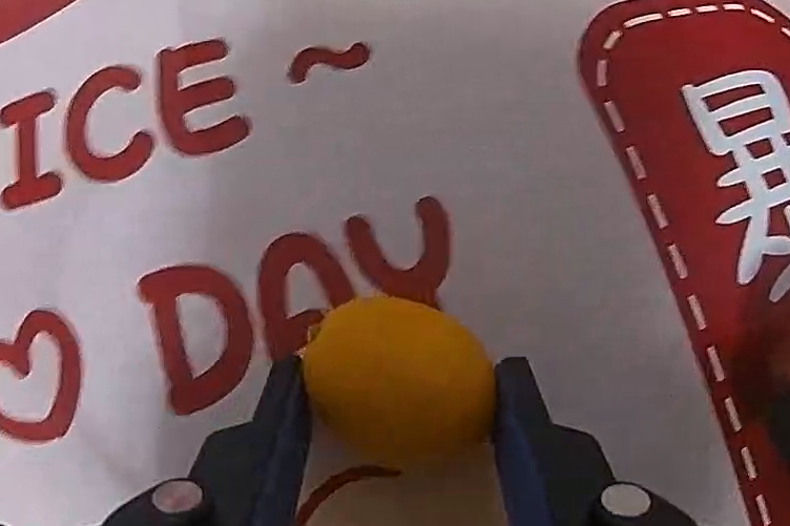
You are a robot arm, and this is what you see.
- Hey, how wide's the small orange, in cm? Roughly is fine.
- 3cm
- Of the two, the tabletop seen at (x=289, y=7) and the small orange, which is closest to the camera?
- The small orange
